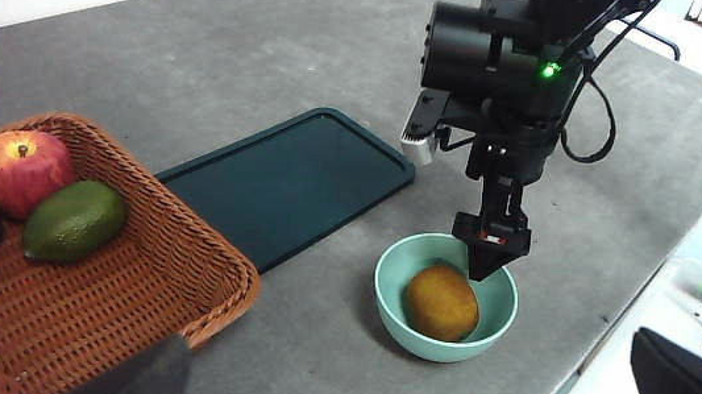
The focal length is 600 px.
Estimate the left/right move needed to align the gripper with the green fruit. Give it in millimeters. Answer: left 267 mm
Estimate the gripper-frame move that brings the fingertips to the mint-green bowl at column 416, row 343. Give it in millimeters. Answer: right 2 mm, down 192 mm, forward 291 mm
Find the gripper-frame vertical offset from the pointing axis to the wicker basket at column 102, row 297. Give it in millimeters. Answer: down 167 mm
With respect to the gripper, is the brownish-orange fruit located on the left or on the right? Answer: right
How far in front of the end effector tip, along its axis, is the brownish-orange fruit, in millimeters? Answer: approximately 328 mm
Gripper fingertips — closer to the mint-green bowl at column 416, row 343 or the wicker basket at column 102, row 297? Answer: the mint-green bowl
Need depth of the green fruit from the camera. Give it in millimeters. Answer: approximately 472 mm
